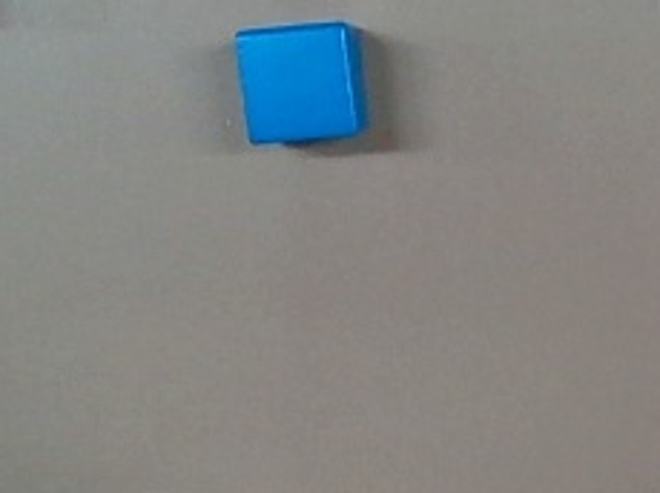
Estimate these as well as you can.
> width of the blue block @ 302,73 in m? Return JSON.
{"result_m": 0.05}
